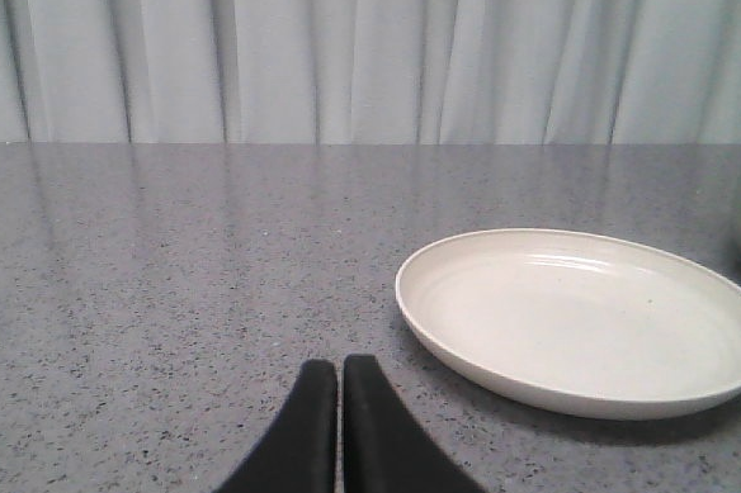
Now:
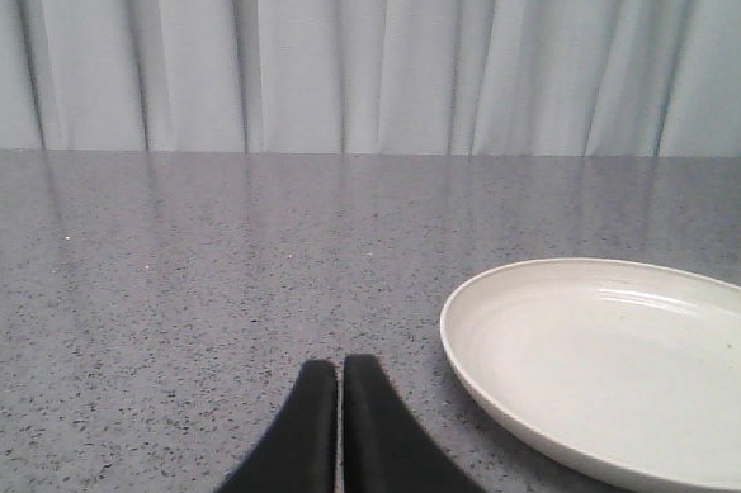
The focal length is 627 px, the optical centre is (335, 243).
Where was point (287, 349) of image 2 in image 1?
[261, 310]
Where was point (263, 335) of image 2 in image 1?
[240, 299]
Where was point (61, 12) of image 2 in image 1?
[46, 10]
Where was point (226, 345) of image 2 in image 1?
[206, 308]
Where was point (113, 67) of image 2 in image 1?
[96, 63]
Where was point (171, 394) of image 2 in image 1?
[158, 349]
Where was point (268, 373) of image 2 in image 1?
[244, 329]
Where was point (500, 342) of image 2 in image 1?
[450, 300]
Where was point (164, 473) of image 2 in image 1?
[152, 408]
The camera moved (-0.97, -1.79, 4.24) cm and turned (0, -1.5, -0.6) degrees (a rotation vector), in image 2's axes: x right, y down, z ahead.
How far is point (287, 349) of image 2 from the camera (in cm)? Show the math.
Match in image 1: (261, 310)
Lens distortion: small
Corrected for the turn = (261, 310) rotated by (0, 1.5, 0.6) degrees = (277, 309)
Parallax in y = 309 − 349 = -40 px
Pixels from centre = 309 − 243 = 66 px
Depth = (focal length × move down − pixels from centre × move ahead) ÷ parallax = (627 × (-1.79) − 66 × 4.24) ÷ (-40) = (-1122.33 − 279.84) ÷ (-40) = -1402.17 ÷ (-40) = 35.1 cm
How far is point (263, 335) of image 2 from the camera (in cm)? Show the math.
Match in image 1: (240, 299)
Lens distortion: small
Corrected for the turn = (240, 299) rotated by (0, 1.5, 0.6) degrees = (256, 298)
Parallax in y = 298 − 335 = -37 px
Pixels from centre = 298 − 243 = 55 px
Depth = (focal length × move down − pixels from centre × move ahead) ÷ parallax = (627 × (-1.79) − 55 × 4.24) ÷ (-37) = (-1122.33 − 233.2) ÷ (-37) = -1355.53 ÷ (-37) = 36.6 cm
